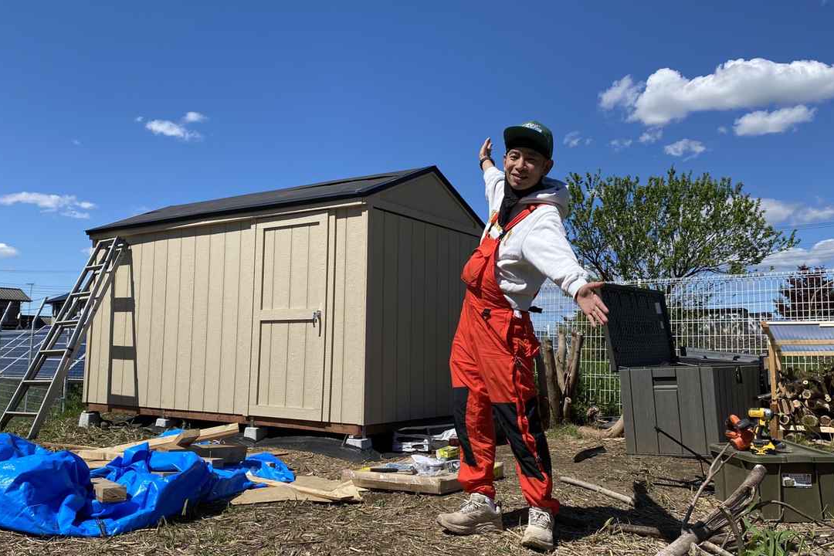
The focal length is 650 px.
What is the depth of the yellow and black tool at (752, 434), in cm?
350.2
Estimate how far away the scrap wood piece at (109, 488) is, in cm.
339.3
